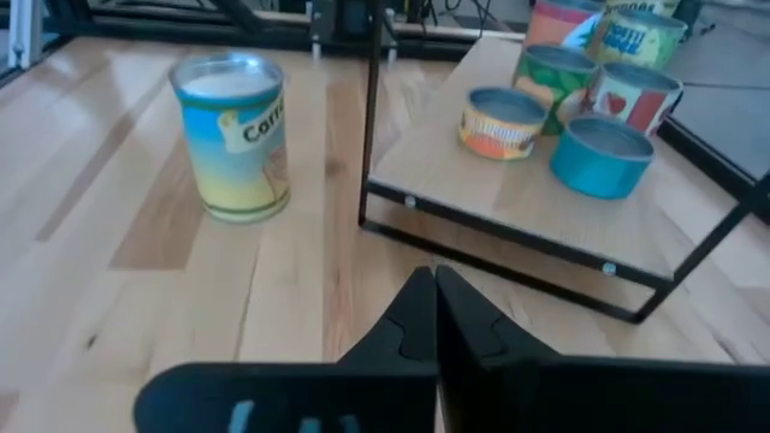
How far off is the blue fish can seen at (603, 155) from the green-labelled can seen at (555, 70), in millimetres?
About 96 mm

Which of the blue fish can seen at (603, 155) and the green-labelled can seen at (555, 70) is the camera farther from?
The green-labelled can

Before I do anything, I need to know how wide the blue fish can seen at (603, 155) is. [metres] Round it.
About 0.06 m

